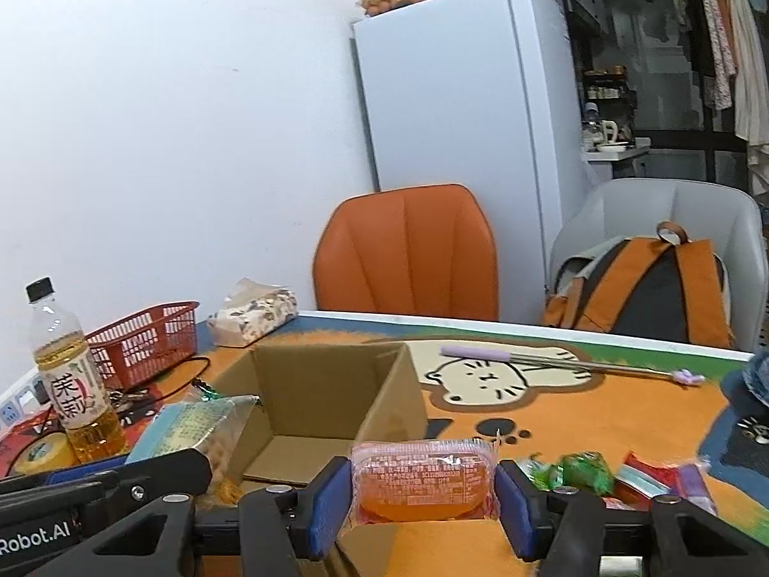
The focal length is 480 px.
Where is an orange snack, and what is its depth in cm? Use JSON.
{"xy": [424, 485], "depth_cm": 12.4}
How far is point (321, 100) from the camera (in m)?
1.16
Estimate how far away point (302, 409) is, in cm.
44.2
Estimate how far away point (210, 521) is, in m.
0.09
